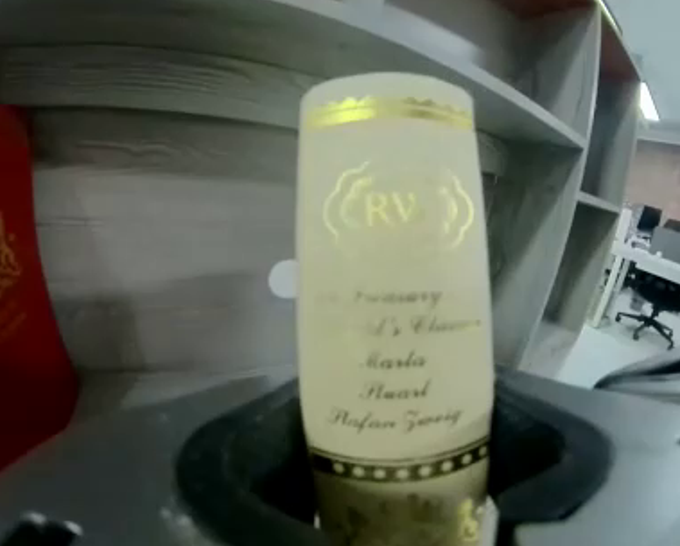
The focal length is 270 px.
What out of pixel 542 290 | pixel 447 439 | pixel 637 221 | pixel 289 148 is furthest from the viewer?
pixel 637 221

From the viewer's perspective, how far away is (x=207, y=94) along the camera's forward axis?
0.194 m

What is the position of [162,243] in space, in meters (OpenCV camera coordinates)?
(-0.172, -0.024, 0.248)

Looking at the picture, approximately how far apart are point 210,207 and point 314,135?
222 mm

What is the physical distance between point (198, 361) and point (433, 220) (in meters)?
0.333

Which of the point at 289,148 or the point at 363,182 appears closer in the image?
the point at 363,182

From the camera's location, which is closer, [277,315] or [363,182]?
[363,182]

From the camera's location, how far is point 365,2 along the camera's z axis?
0.110 metres

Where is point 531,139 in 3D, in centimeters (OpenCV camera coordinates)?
(23.7, -16.6, 25.7)

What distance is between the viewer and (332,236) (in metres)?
0.063

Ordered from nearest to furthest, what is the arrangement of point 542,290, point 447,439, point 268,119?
1. point 447,439
2. point 268,119
3. point 542,290

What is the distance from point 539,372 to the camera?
0.335 meters

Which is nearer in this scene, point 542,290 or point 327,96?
point 327,96

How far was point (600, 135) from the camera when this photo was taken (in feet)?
1.097

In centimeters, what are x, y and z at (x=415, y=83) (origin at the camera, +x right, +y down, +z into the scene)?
(1.8, -5.0, 5.9)

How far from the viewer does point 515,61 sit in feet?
0.906

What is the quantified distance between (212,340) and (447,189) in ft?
1.036

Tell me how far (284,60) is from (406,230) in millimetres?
210

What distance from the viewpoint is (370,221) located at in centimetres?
5.9

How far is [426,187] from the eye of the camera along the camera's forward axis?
0.189 ft

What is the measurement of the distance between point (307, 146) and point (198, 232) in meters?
0.230

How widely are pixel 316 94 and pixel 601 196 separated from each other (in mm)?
595

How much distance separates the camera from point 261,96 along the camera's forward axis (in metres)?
0.208
